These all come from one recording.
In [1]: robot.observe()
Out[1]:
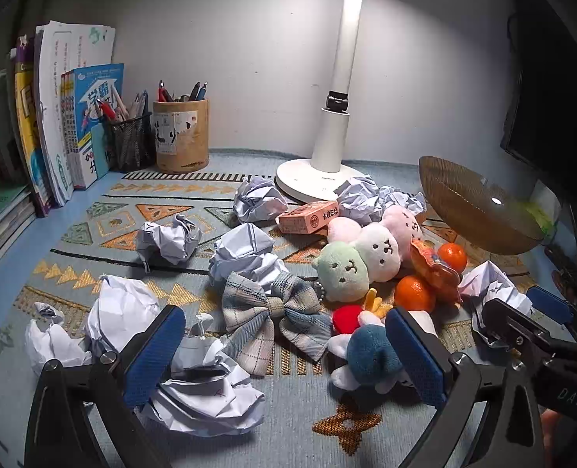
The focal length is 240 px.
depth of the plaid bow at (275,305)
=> Approximately 15.0 cm
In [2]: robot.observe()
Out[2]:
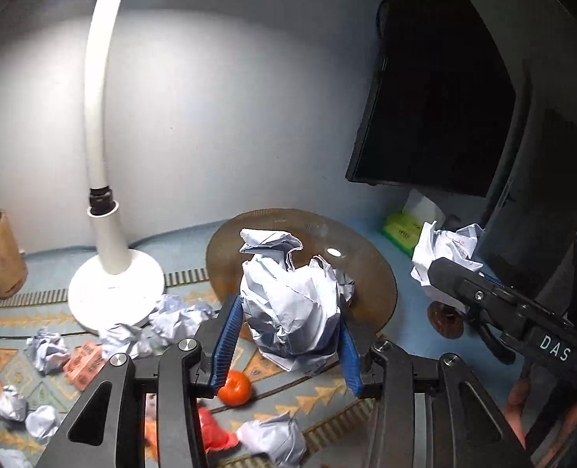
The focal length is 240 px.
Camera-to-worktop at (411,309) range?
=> Approximately 38.1 cm
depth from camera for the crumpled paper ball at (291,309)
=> Approximately 8.4 cm
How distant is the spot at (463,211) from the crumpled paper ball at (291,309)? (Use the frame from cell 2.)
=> Approximately 128.7 cm
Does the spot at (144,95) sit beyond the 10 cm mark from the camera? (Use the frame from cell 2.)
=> Yes
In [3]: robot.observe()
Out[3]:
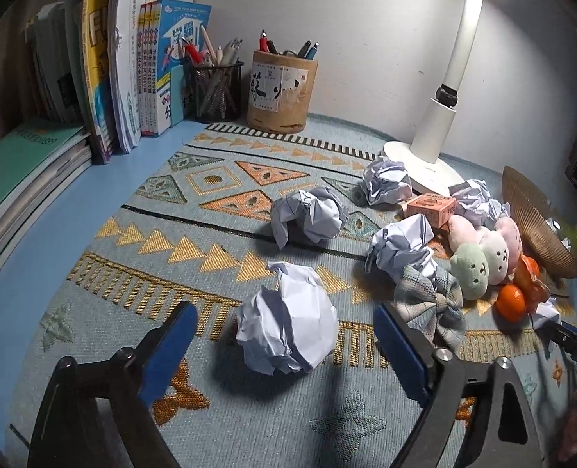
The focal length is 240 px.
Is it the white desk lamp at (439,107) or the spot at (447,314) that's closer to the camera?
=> The spot at (447,314)
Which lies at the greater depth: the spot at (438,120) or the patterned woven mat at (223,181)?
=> The spot at (438,120)
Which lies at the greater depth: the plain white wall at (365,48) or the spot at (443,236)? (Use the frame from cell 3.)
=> The plain white wall at (365,48)
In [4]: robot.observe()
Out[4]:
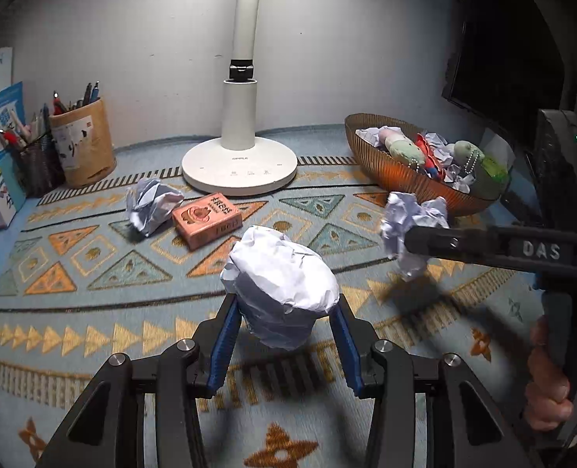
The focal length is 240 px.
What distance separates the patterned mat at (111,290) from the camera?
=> Approximately 15.9 cm
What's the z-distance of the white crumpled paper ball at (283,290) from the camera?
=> Approximately 9.1 cm
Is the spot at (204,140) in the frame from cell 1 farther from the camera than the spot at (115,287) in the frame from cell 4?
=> Yes
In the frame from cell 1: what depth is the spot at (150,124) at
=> Approximately 35.5 cm
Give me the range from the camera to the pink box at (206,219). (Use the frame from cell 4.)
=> Approximately 20.8 cm
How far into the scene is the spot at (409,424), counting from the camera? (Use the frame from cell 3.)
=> Approximately 9.7 cm
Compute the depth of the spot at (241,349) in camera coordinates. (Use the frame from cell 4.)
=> Approximately 14.8 cm
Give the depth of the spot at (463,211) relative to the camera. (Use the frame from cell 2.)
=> Approximately 99.1 cm
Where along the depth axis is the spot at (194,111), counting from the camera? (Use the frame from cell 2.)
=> Approximately 29.4 cm
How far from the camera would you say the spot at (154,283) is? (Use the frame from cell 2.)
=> Approximately 29.2 cm
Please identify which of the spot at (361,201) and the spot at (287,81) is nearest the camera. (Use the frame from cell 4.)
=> The spot at (361,201)
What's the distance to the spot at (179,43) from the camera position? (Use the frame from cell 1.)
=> Approximately 29.7 cm
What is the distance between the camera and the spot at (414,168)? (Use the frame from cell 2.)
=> Approximately 42.3 cm
